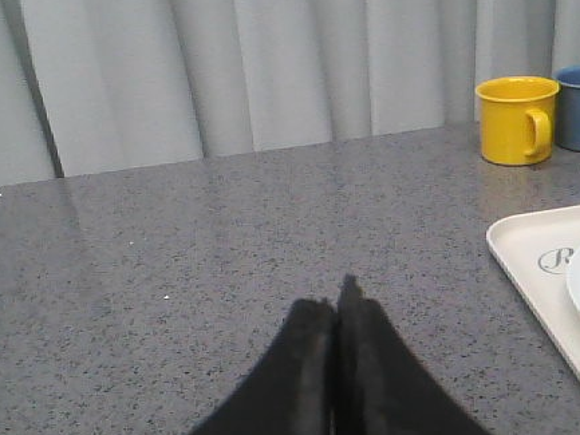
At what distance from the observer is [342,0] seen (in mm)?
692

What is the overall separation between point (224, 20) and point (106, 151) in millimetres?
190

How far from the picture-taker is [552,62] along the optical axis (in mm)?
730

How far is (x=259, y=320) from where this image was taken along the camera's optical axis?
443 mm

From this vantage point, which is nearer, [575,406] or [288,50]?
[575,406]

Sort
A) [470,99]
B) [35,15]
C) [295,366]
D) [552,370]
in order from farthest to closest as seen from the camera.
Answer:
[470,99]
[35,15]
[552,370]
[295,366]

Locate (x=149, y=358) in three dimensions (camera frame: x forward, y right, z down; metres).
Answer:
(0.422, -0.087, 0.088)

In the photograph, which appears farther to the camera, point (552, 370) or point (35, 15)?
point (35, 15)

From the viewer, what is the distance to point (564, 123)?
0.63 meters

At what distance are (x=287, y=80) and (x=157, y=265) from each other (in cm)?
27.8

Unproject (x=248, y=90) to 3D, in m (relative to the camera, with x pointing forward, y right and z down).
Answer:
(0.714, -0.045, -0.138)

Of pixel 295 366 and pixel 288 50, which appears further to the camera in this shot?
pixel 288 50

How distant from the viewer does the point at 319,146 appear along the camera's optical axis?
73.4 centimetres

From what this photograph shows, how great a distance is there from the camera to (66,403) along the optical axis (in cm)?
39.5

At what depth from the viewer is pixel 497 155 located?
623 mm

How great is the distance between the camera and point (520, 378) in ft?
1.17

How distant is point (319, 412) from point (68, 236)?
0.56 m

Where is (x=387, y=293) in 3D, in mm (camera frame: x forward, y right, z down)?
(449, 67, 52)

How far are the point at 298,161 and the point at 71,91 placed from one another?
24.3cm

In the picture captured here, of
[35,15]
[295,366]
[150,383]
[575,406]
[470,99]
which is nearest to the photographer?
[295,366]

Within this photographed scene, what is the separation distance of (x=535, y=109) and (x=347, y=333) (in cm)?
53.0

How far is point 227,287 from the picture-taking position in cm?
48.7

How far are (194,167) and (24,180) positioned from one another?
0.18 meters
